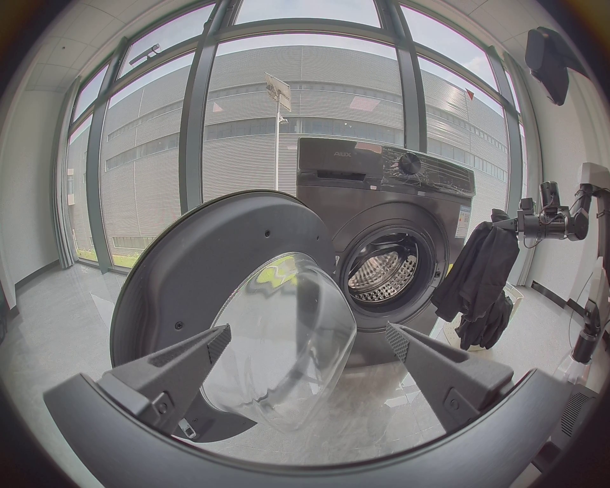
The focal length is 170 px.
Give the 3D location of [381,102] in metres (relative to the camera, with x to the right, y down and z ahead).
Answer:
(0.526, -0.957, 0.840)

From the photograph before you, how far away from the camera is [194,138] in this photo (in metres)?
0.851

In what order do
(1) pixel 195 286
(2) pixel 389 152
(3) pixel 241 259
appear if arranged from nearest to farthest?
1. (1) pixel 195 286
2. (3) pixel 241 259
3. (2) pixel 389 152

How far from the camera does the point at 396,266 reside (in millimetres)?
537

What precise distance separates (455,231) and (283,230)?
566 mm

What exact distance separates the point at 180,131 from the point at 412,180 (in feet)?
4.160

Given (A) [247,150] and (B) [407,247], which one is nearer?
(B) [407,247]

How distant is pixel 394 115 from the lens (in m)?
0.863

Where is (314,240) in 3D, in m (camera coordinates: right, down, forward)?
(0.018, -0.005, 0.291)

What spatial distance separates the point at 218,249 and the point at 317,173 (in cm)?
32.0

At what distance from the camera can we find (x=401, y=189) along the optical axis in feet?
1.277

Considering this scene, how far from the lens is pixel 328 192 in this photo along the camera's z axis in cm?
40.0

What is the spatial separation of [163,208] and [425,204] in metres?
1.468

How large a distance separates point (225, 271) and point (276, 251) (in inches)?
3.02

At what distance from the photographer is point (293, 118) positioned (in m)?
0.898

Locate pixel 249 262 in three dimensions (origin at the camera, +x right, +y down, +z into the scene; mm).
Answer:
(-60, 21, 175)

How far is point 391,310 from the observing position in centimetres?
52.1

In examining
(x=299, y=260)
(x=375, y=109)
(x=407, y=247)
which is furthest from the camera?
(x=375, y=109)

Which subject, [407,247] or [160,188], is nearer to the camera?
[407,247]

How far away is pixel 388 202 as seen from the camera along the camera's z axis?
1.334ft

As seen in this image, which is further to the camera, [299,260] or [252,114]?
[252,114]

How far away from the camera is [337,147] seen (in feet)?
1.209

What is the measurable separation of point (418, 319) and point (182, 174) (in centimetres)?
144.5
